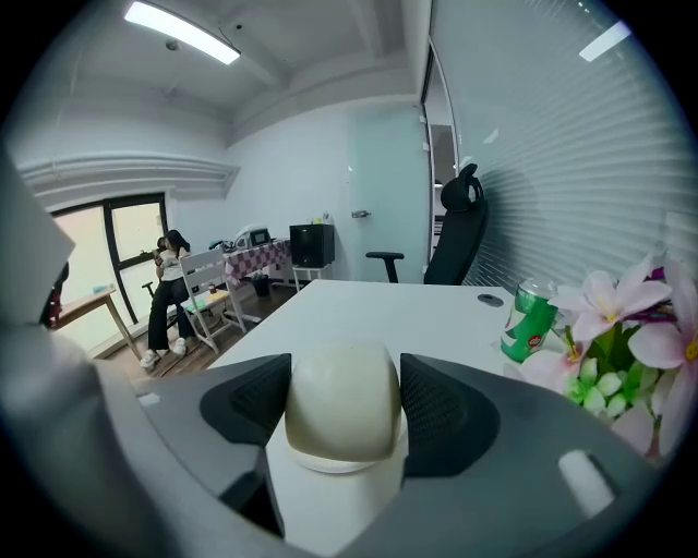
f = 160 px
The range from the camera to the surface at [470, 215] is forty-eight centimetres.
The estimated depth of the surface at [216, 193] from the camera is two hundred twenty-eight centimetres.
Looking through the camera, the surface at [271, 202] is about two hundred twenty-one centimetres away.
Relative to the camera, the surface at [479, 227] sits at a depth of forty-one centimetres.
